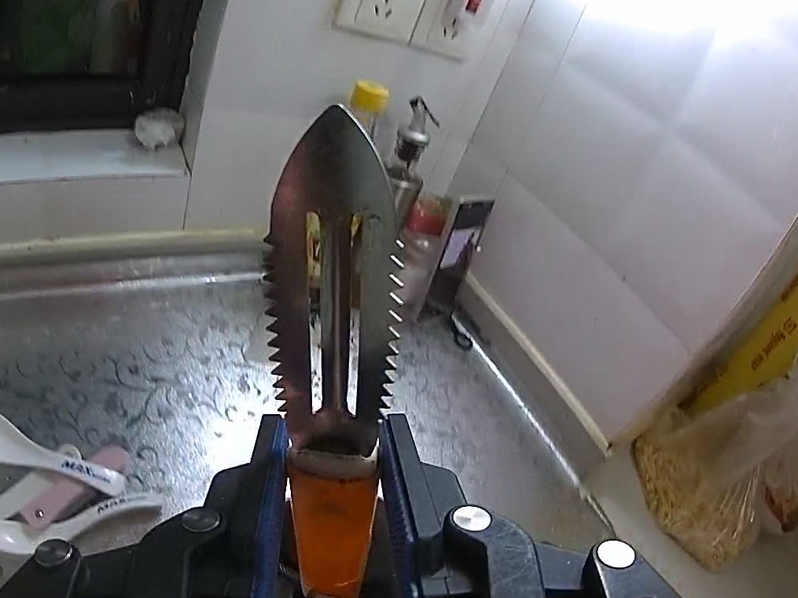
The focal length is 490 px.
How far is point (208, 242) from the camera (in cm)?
50.6
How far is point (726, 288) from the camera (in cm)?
32.3
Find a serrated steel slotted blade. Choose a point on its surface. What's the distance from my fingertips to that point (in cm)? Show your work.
Where the fingertips would meet: at (326, 431), depth ~ 13.1 cm
Serrated steel slotted blade: at (332, 177), depth ~ 8.7 cm
Ahead = object depth - fingertip depth = 8.7 - 13.1 = -4.4 cm
Right of the fingertips ~ 0.1 cm
Down from the fingertips ~ -5.8 cm
Total distance = sqrt(ahead**2 + right**2 + down**2) = sqrt((-4.4)**2 + 0.1**2 + (-5.8)**2) = 7.3 cm
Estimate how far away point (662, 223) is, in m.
0.375
